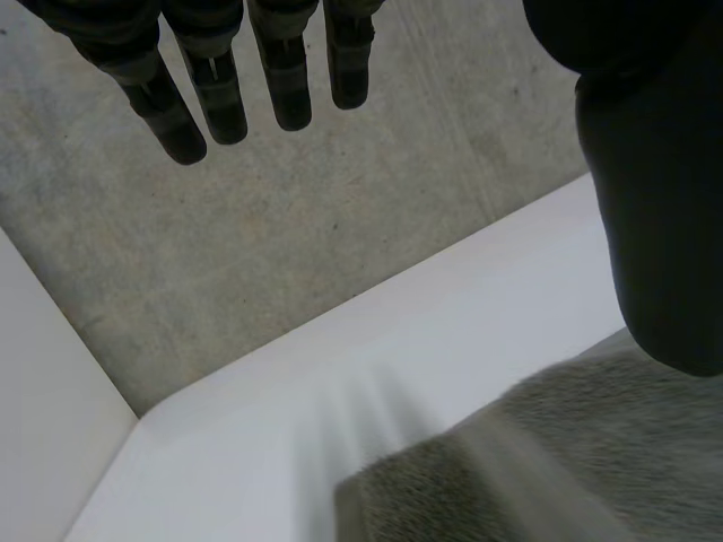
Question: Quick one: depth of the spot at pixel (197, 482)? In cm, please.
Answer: 38.0 centimeters.

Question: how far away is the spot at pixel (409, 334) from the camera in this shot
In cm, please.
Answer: 45.1 centimeters.

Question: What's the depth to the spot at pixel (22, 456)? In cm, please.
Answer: 39.6 centimeters.

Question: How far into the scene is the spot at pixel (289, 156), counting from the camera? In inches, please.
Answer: 22.6 inches.

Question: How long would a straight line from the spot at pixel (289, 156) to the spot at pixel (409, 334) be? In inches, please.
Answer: 11.2 inches.

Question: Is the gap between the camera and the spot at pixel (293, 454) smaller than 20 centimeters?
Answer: No.

